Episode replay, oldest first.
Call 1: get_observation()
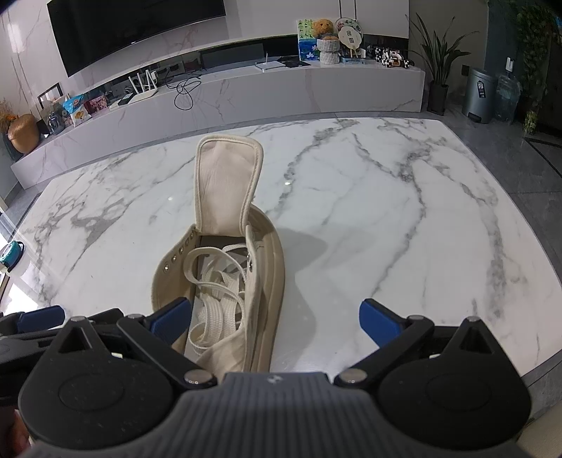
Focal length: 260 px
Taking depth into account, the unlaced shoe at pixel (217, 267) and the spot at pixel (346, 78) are 1526 mm apart.
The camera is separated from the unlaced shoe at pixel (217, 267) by 262 mm.
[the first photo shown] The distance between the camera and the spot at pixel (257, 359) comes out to 216 mm.
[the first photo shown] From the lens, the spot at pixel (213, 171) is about 250 mm away.
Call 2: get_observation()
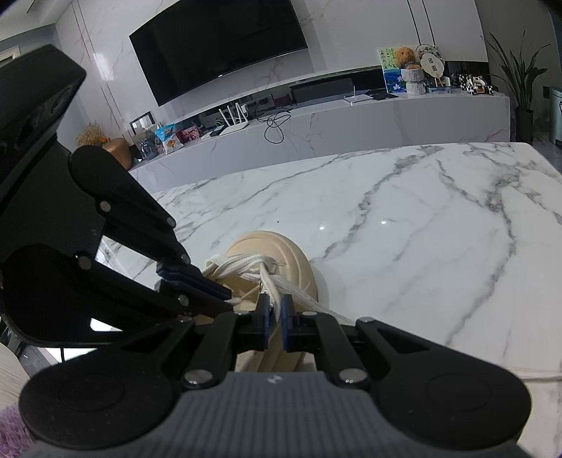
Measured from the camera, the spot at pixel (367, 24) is 1155 mm away.
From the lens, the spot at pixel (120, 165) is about 148 mm away.
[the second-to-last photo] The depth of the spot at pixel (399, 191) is 379 mm.
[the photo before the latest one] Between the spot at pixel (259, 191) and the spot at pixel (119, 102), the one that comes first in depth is the spot at pixel (259, 191).
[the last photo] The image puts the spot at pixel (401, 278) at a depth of 249 mm.
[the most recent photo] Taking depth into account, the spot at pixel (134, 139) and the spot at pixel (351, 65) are 1989 mm apart.
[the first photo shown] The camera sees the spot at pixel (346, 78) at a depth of 1330 mm.
